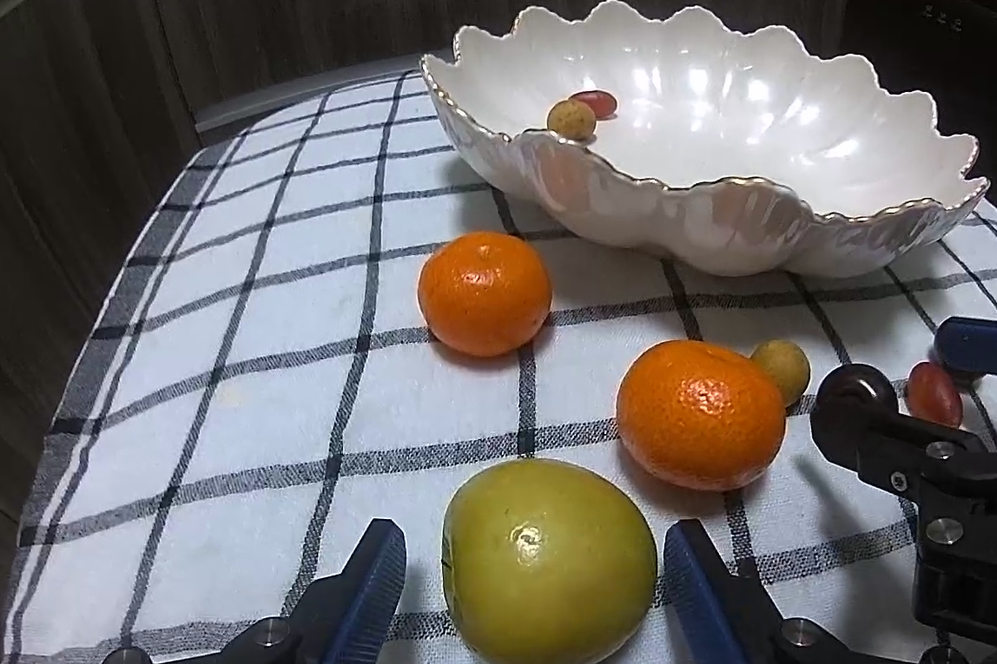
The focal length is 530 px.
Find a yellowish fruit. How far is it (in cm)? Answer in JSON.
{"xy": [547, 560], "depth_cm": 9.2}
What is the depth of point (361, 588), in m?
0.089
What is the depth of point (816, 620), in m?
0.118
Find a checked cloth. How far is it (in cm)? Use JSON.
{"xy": [262, 395], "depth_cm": 17.3}
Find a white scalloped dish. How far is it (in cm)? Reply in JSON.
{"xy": [745, 152], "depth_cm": 27.4}
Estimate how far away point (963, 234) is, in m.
0.231
